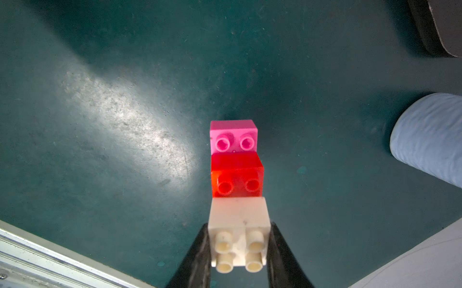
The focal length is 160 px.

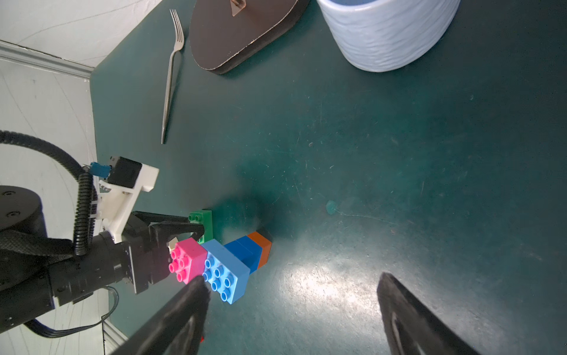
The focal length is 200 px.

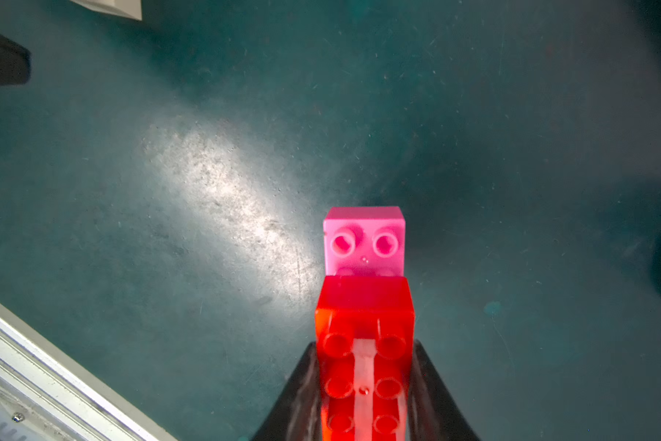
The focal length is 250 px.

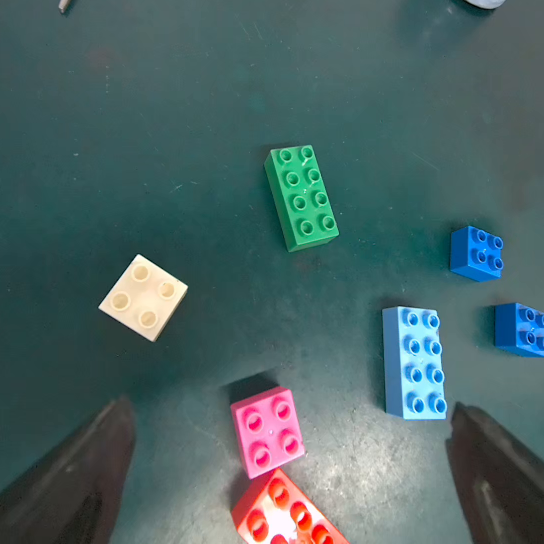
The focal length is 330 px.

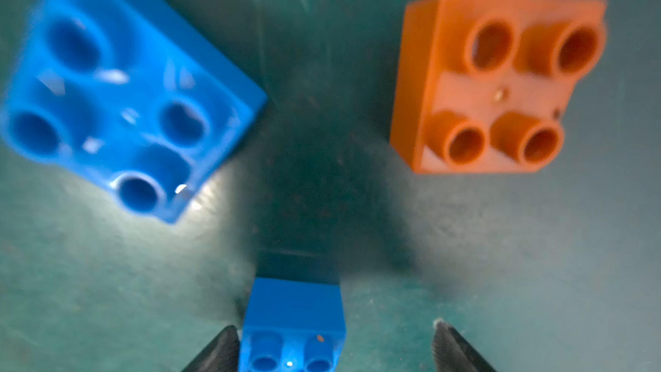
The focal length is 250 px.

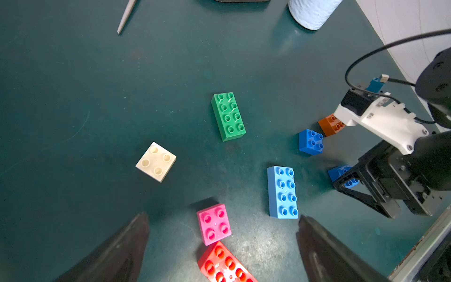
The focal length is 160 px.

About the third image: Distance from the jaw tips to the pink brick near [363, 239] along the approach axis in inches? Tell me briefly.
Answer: About 0.9 inches, forward only.
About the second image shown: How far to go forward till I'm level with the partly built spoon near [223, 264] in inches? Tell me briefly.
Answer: Close to 3.4 inches.
